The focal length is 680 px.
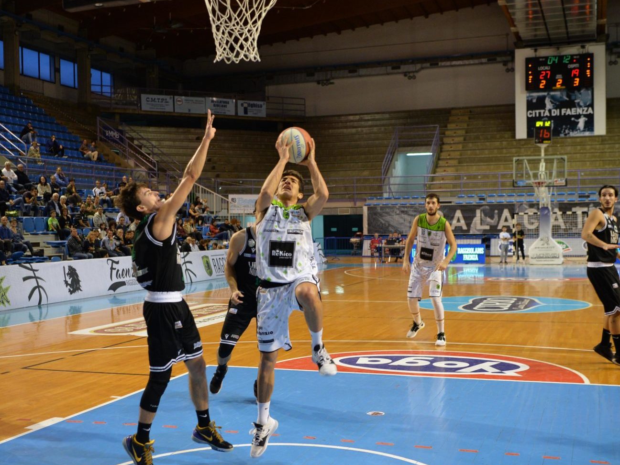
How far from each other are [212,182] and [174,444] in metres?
29.4

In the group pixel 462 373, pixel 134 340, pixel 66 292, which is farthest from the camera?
pixel 66 292

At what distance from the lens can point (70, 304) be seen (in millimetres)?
15306

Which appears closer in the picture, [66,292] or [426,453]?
[426,453]

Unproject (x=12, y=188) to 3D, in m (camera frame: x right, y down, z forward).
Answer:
(-8.29, -1.21, 19.15)

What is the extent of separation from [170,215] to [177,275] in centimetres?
48

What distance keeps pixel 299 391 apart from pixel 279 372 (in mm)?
1006

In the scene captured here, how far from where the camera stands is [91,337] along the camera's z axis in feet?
35.7

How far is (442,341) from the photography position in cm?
952

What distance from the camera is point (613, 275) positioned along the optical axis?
26.5 ft

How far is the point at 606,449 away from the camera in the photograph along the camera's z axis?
5064mm

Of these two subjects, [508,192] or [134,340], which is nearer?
[134,340]

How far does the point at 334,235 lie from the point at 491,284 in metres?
19.3

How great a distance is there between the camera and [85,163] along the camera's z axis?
2438 centimetres

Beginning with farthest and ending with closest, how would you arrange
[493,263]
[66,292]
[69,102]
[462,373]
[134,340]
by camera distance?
[69,102] > [493,263] > [66,292] > [134,340] > [462,373]

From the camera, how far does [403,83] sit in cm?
3830

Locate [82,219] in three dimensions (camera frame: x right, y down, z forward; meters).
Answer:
(-6.45, -0.36, 19.44)

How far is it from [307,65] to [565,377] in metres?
34.7

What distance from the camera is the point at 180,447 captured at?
533 centimetres

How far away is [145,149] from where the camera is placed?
3506 cm

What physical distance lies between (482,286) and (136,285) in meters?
9.25

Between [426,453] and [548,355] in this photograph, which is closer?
[426,453]

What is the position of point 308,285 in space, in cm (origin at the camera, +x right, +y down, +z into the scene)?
(-1, 39, 499)
